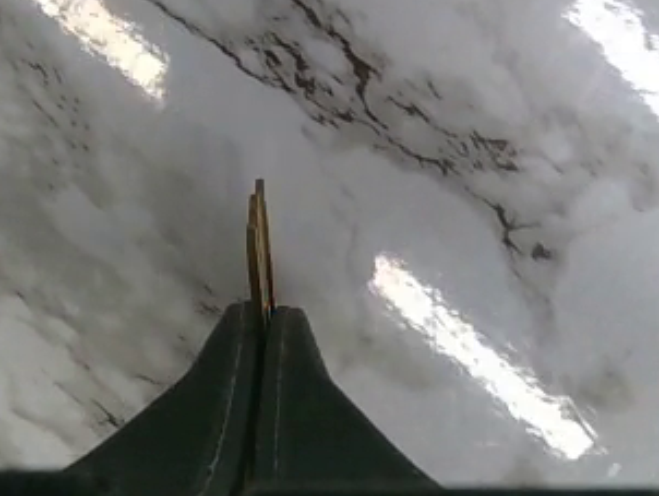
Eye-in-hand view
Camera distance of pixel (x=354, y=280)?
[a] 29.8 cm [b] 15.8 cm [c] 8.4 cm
b
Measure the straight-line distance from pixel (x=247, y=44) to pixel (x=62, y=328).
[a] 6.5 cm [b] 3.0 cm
a
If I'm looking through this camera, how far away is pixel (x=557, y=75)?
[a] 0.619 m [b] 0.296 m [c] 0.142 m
c
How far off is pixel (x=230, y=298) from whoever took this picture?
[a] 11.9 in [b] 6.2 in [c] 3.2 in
b
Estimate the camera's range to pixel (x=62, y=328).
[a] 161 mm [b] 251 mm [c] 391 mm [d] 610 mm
a
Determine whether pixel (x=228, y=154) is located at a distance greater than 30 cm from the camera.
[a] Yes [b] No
b
